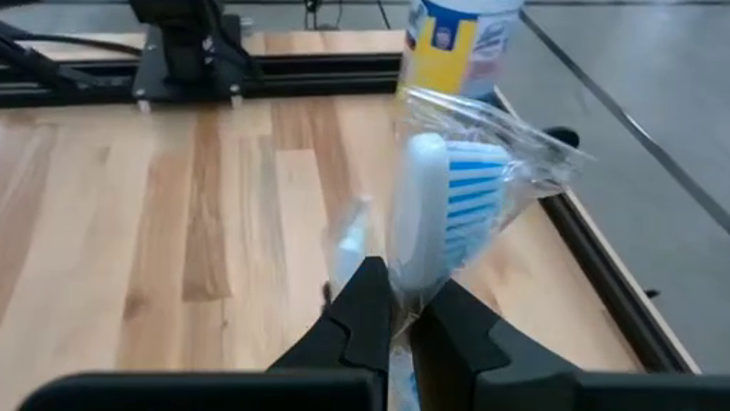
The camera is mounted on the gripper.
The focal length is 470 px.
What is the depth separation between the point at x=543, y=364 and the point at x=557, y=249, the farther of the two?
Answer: 39.4 centimeters
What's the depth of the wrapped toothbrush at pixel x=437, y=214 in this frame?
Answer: 8.0 centimeters
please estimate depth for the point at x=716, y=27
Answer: 311.3 centimeters
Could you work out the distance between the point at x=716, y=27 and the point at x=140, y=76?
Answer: 379.7 centimeters
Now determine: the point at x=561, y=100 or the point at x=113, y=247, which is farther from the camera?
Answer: the point at x=561, y=100
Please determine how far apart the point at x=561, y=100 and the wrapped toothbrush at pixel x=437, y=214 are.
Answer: 250.2 centimeters
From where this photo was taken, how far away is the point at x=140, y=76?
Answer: 54.4 centimeters
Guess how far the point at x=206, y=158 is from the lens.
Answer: 49.6 centimeters
